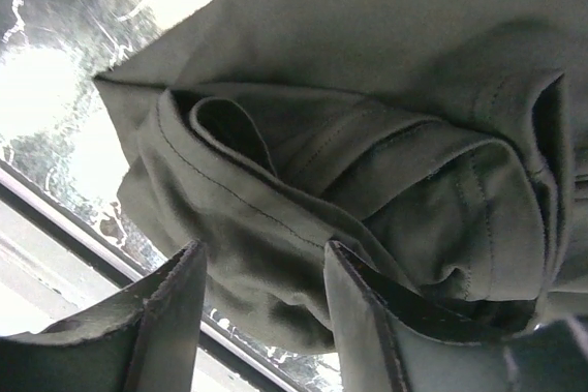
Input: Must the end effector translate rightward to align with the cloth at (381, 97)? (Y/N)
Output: Y
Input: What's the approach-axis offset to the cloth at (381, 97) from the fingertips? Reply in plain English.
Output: Looks like 2 inches.
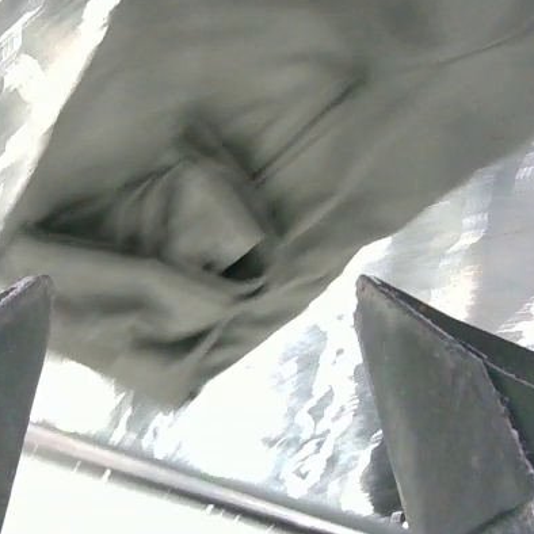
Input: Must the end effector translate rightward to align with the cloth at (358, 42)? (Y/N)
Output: Y
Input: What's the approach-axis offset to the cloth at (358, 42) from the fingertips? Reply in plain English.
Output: Looks like 7 inches.
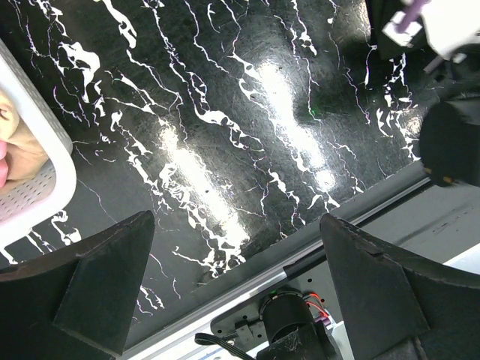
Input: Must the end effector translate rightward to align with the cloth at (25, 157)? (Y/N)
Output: N
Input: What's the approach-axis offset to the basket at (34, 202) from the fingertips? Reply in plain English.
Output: Looks like 2 inches.
